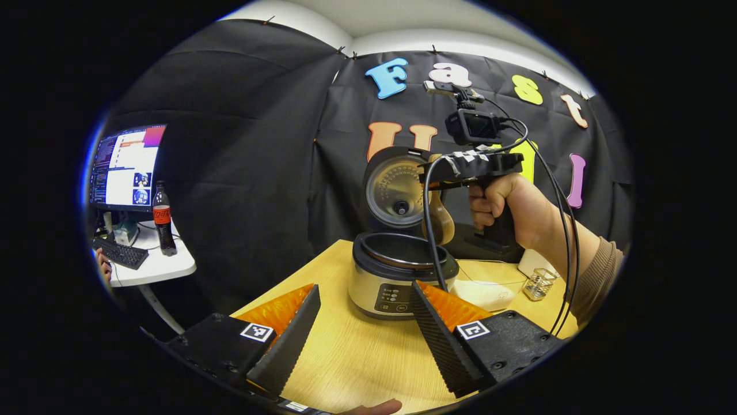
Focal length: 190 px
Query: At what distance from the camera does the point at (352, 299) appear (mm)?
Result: About 303 millimeters from the camera.
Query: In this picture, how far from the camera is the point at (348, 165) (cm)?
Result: Roughly 79.7 centimeters from the viewpoint.
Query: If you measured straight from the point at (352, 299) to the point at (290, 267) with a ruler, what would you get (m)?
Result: Just about 0.662 meters.
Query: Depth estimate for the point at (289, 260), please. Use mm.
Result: Close to 829 millimeters.
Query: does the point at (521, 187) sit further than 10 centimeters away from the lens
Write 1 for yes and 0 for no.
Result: 1
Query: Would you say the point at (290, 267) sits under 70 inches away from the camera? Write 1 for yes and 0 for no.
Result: 1
